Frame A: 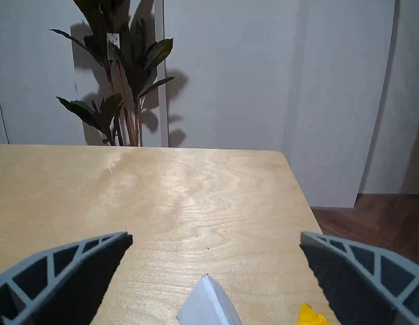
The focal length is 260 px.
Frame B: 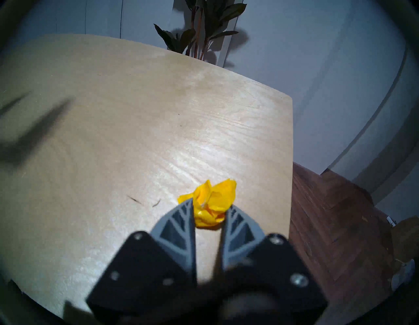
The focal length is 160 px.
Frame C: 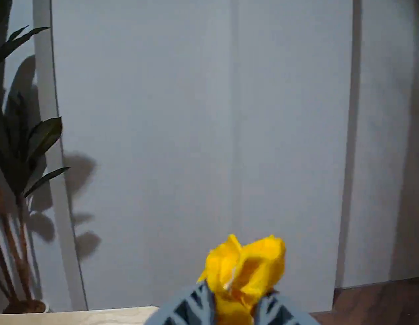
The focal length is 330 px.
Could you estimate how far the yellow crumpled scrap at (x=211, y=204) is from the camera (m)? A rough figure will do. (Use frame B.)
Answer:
about 0.1 m
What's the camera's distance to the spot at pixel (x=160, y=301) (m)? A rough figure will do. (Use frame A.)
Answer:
about 0.2 m
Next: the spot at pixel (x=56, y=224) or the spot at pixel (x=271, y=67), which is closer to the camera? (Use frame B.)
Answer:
the spot at pixel (x=56, y=224)
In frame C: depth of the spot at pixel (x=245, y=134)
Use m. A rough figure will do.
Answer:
about 1.4 m
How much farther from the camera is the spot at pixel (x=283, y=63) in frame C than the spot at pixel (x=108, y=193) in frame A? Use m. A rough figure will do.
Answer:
1.0 m
